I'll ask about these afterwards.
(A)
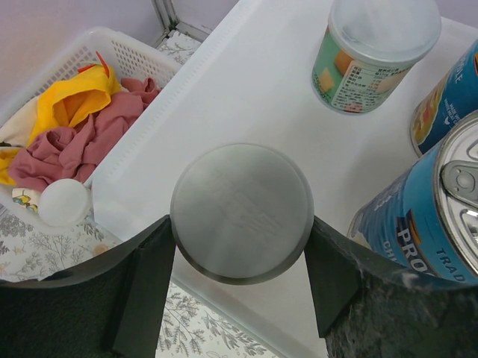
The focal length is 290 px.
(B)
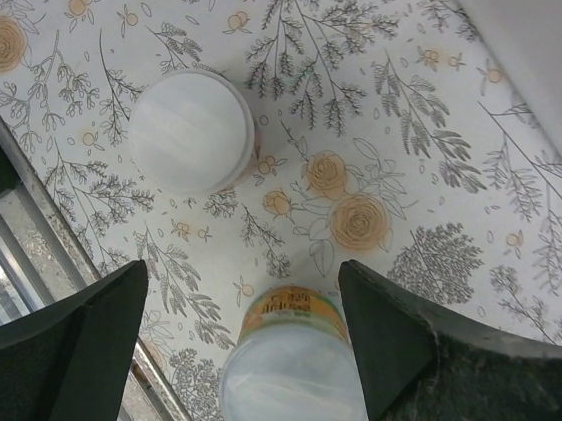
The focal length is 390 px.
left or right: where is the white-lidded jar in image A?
right
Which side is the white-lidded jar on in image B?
left
